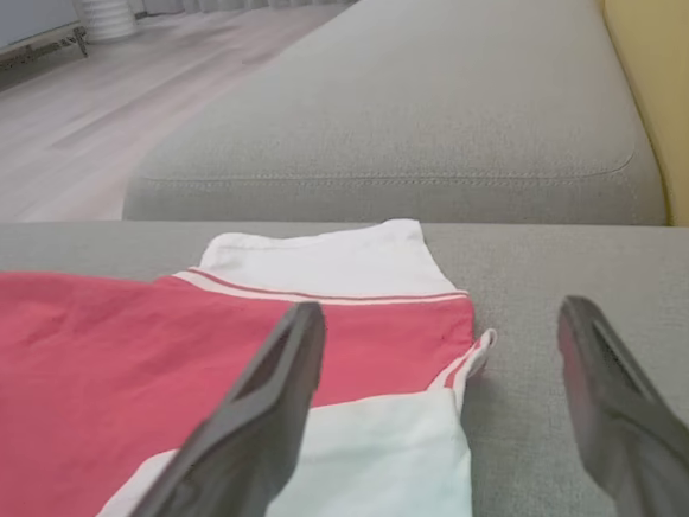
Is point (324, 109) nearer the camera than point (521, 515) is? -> no
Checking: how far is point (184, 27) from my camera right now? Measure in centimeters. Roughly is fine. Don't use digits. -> three hundred fifty-five centimetres
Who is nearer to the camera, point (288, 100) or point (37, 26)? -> point (288, 100)
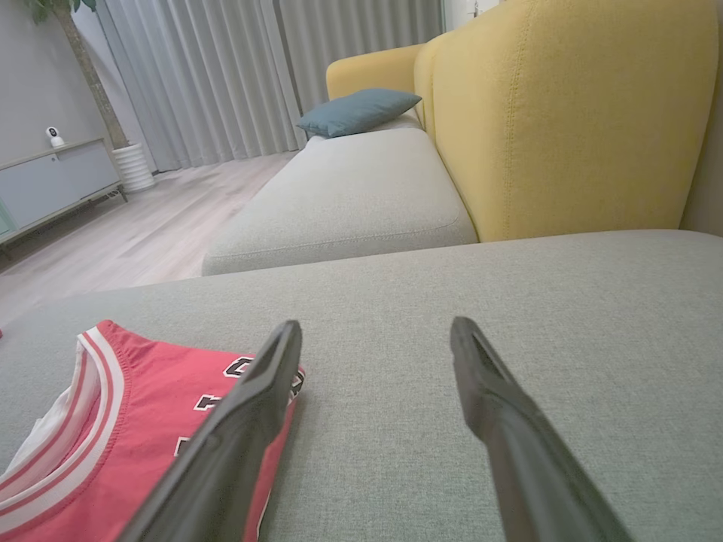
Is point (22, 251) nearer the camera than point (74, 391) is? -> no
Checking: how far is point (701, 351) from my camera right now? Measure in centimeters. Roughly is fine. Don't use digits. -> twenty-seven centimetres
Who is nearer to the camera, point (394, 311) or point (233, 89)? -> point (394, 311)
